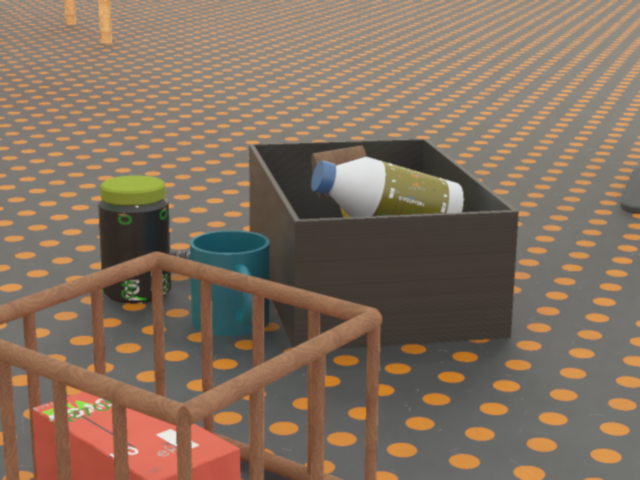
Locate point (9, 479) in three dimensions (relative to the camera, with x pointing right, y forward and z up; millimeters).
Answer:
(-186, 710, -144)

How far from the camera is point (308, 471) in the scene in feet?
2.647

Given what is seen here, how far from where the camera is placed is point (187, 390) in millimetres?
963

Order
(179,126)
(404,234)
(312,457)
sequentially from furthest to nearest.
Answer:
(179,126) → (404,234) → (312,457)

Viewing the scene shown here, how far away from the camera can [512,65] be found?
2594 millimetres

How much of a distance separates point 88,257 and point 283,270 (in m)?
0.299

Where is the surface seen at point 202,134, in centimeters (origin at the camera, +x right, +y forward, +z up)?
(-18.8, 189.0, 16.8)

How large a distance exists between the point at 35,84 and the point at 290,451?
160.5cm

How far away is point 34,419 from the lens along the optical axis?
758 mm

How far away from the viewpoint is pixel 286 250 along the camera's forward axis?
106.1 centimetres

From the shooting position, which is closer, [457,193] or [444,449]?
[444,449]

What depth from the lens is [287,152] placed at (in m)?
1.294

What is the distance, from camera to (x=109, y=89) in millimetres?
2263

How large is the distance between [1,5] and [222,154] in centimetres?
210.8

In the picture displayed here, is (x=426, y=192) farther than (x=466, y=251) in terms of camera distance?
Yes

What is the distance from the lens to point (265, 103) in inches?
84.43

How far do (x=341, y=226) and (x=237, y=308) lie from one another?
0.427ft
